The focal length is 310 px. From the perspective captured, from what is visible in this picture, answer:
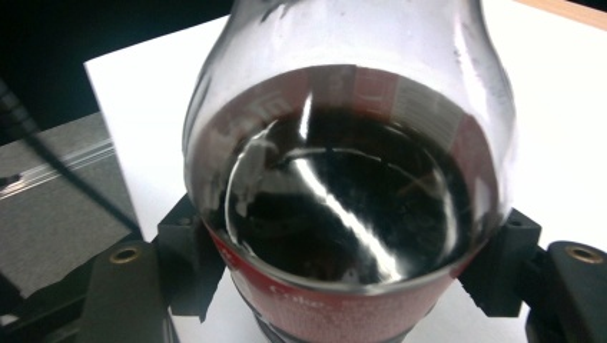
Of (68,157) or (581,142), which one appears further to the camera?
(68,157)

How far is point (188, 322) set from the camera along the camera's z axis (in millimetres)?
177

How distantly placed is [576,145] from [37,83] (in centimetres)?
90.9

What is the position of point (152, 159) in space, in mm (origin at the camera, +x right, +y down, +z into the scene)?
(-127, -10, 262)

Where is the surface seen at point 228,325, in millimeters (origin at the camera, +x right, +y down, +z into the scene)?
(-42, 87, 174)

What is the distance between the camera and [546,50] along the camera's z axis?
31.9cm

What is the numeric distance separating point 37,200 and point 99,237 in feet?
0.92

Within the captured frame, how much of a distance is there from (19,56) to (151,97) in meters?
0.53

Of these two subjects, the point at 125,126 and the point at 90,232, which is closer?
the point at 125,126

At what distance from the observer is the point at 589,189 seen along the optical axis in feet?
0.69

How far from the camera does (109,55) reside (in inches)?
14.80

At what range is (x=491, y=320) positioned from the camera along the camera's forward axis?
0.537 feet

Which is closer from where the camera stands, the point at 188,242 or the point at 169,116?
the point at 188,242

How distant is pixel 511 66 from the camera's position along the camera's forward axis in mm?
307

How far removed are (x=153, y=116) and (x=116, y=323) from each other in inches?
10.96

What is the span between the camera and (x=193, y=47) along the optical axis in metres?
0.37

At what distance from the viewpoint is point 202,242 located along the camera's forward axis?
0.261ft

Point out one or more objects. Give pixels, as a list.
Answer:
- clear plastic cola bottle (350, 177)
